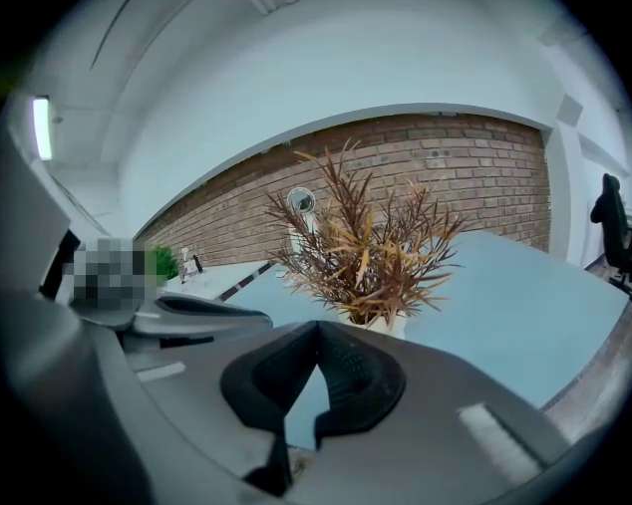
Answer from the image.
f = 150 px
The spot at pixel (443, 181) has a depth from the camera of 0.51 m.
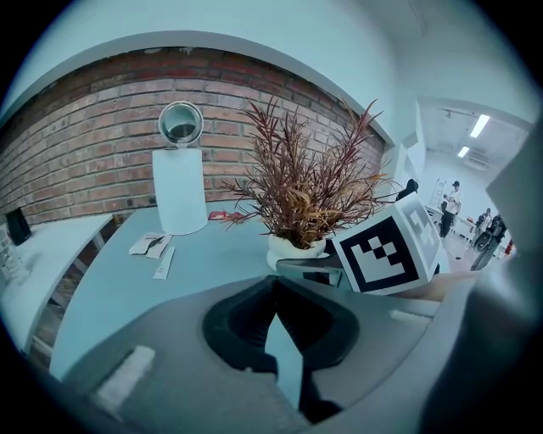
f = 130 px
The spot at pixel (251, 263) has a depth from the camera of 0.26 m.
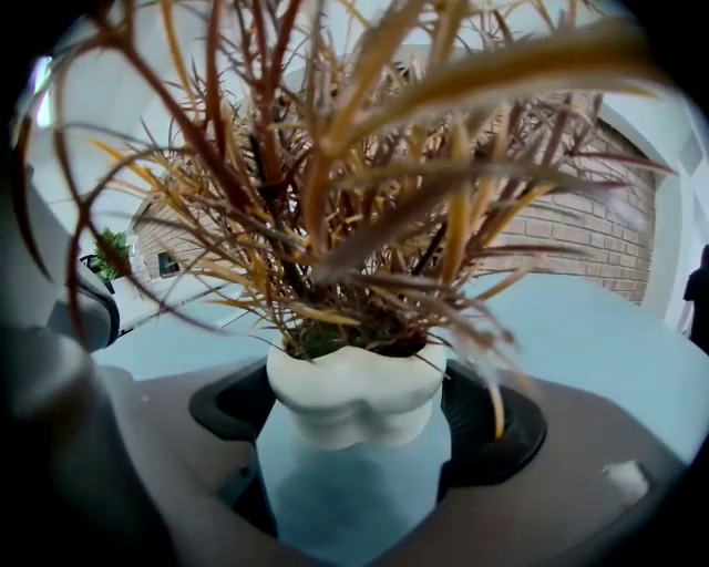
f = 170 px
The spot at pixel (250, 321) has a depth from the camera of 0.25 m.
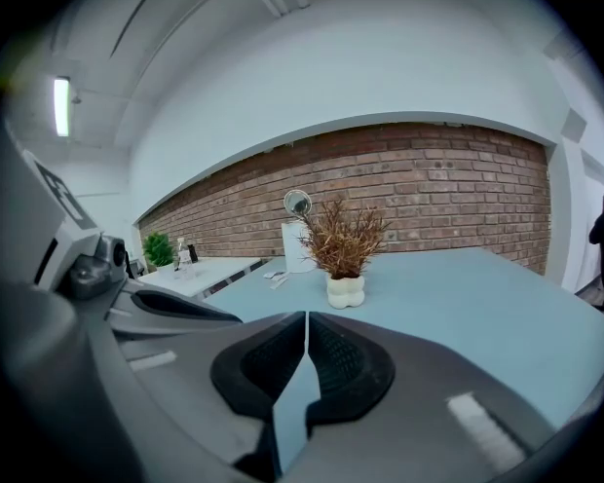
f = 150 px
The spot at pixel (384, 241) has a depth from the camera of 0.71 m.
